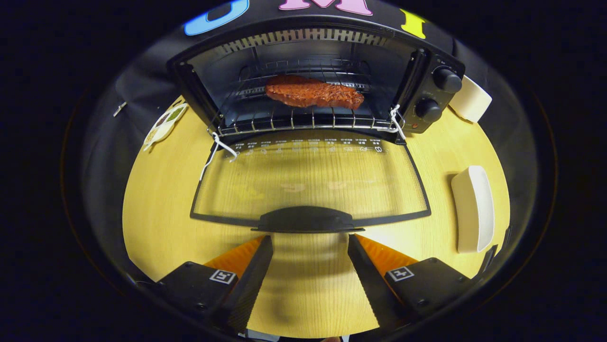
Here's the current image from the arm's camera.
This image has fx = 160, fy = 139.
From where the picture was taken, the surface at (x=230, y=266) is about 3 inches away.
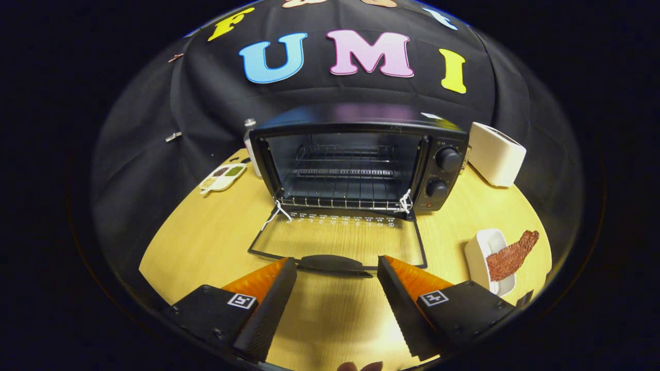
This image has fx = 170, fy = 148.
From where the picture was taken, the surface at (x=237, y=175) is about 19 inches away.
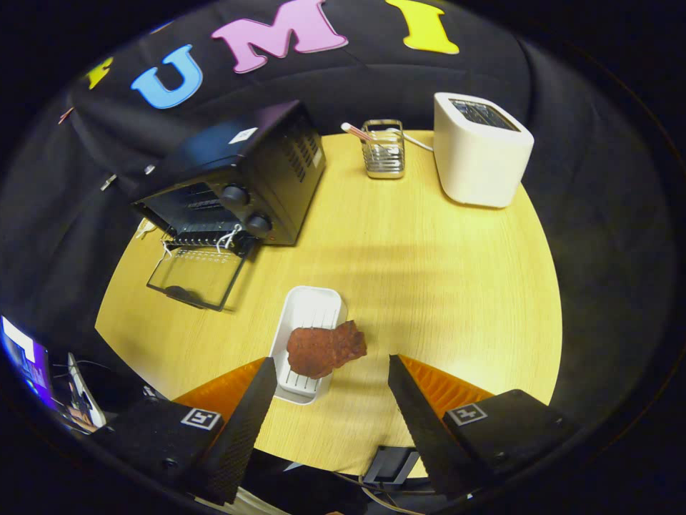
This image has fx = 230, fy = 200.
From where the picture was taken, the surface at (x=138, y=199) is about 11 inches away.
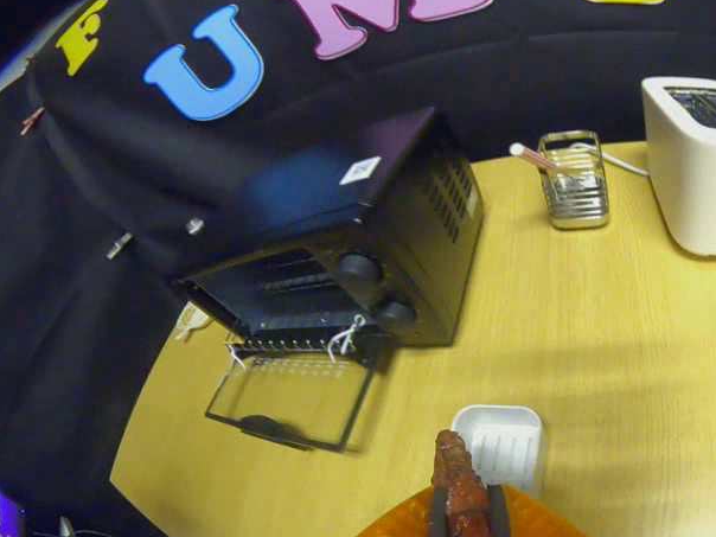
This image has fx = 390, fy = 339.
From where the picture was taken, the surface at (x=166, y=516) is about 18 inches away.
